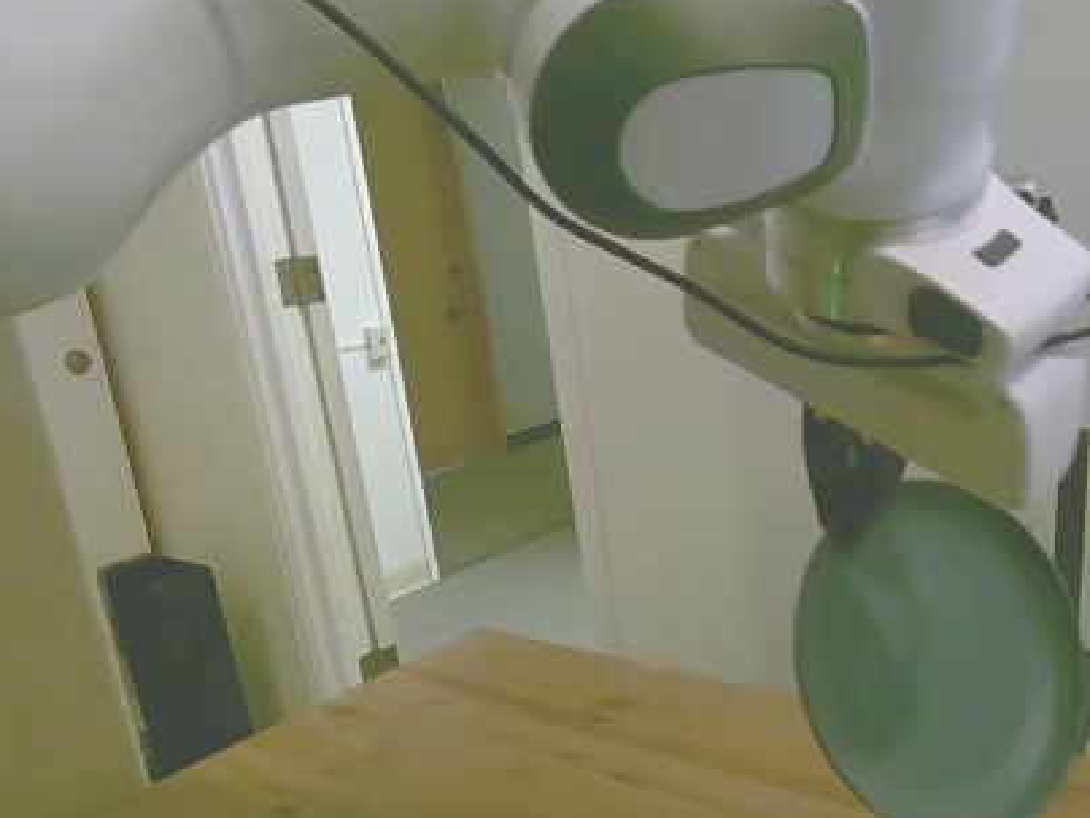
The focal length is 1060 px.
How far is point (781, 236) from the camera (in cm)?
41.2
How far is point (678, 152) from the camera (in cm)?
33.1
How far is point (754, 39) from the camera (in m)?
0.311
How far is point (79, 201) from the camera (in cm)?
31.8
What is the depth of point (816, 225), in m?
0.394
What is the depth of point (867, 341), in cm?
45.0
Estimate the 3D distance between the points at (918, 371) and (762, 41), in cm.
17.0
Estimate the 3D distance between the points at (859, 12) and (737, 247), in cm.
15.4
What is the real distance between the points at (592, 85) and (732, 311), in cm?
19.7
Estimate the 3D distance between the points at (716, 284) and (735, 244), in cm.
3.0
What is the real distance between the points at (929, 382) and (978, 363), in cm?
4.0
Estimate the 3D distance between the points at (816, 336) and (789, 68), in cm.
16.5
